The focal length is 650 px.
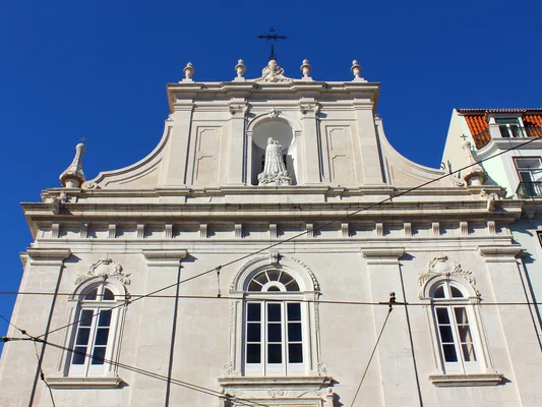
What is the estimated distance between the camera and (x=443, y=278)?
19090 millimetres

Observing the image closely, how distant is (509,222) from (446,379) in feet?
19.6

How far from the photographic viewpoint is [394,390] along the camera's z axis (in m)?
16.8

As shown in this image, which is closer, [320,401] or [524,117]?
[320,401]

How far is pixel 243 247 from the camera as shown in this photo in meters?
19.6

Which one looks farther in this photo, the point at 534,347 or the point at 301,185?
the point at 301,185

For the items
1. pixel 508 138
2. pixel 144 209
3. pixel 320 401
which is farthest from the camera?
pixel 508 138

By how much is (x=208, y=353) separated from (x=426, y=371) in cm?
584

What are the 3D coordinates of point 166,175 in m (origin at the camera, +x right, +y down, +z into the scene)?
(-3.52, -0.94, 21.80)

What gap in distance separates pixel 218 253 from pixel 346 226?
4.00 meters

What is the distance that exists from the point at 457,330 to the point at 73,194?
12.5 m

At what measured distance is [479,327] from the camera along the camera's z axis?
18.1m

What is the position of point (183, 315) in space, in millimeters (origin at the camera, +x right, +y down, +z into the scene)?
(-2464, 3166, 18252)

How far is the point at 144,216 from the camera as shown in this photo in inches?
786

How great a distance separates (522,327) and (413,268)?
339cm

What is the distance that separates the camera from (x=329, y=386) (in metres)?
16.9

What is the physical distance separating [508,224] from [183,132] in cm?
1133

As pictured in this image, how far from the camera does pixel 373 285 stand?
61.8ft

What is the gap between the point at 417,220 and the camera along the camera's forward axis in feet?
65.9

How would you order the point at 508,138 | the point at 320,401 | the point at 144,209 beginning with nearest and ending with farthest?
the point at 320,401 < the point at 144,209 < the point at 508,138

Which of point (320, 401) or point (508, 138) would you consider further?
point (508, 138)

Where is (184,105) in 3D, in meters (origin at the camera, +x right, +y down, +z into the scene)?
(-3.18, -3.61, 23.80)

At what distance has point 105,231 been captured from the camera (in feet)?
65.9
